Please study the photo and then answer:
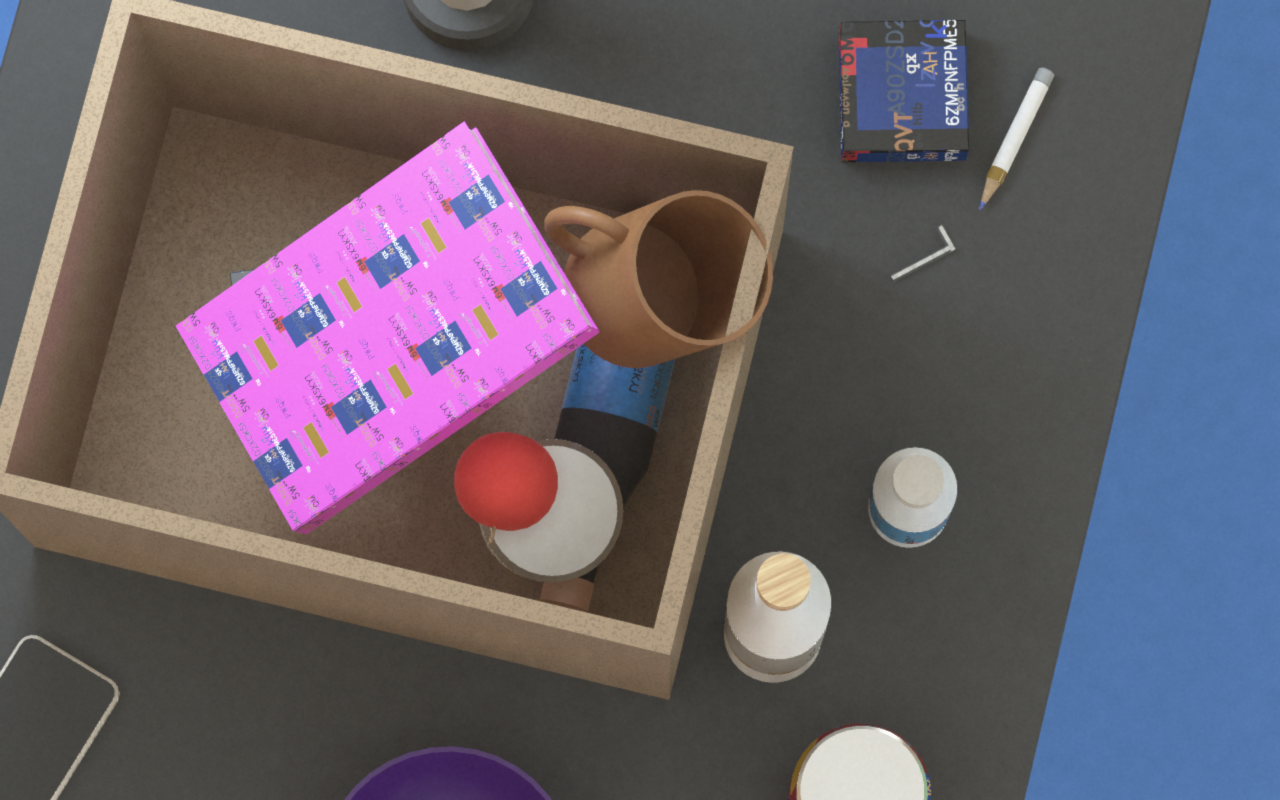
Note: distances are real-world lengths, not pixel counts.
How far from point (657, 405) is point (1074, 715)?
0.958 metres

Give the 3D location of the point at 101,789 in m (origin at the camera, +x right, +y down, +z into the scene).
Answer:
(-0.326, 0.236, 2.611)

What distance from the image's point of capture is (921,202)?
105.31 inches

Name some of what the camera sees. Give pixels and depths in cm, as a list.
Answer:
- bottle (912, 497): 253.6 cm

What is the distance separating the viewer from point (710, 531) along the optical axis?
2638mm

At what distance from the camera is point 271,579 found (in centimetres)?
250.8

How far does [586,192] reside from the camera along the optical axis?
2.641m

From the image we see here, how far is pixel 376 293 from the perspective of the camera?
2466 mm

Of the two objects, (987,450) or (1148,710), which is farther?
(1148,710)

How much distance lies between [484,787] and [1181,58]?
0.629 metres

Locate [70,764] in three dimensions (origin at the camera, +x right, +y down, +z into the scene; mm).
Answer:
(-344, 220, 2605)

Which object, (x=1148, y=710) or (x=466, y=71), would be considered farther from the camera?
(x=1148, y=710)

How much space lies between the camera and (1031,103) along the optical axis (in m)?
2.675

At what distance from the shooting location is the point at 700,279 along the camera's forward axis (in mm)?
2522

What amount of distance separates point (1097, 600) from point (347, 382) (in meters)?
1.162

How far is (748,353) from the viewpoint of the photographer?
2.546m

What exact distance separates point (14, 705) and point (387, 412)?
1.096ft

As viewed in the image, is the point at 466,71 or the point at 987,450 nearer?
the point at 466,71
